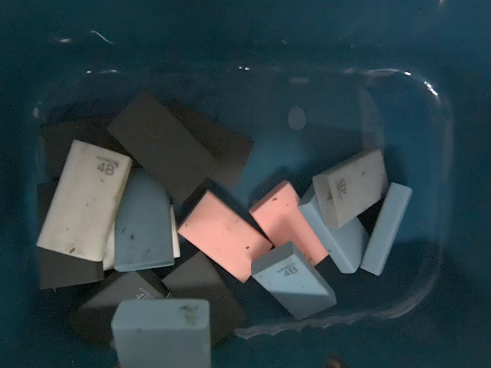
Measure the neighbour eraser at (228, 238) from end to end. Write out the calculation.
Real size ≈ 4.0 cm
Endpoints: (192, 210), (254, 259)
Size in the image = √((254 - 192)² + (259 - 210)²) = 79 px
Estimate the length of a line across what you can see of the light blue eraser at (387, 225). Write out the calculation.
Real size ≈ 4.4 cm
Endpoints: (370, 272), (402, 185)
Size in the image = √((402 - 370)² + (272 - 185)²) = 93 px
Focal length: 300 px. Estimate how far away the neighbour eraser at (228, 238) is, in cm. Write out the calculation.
Distance = focal length × real size / size in the image = 300 × 4.0 / 79 = 15.2 cm
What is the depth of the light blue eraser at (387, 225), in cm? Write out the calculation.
Distance = focal length × real size / size in the image = 300 × 4.4 / 93 = 14.2 cm
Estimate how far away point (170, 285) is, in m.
0.15
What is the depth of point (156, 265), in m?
0.14
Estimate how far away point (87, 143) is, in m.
0.14
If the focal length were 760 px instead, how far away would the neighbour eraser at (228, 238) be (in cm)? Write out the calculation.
Distance = focal length × real size / size in the image = 760 × 4.0 / 79 = 38.5 cm
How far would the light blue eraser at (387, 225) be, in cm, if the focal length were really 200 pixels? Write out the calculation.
Distance = focal length × real size / size in the image = 200 × 4.4 / 93 = 9.5 cm
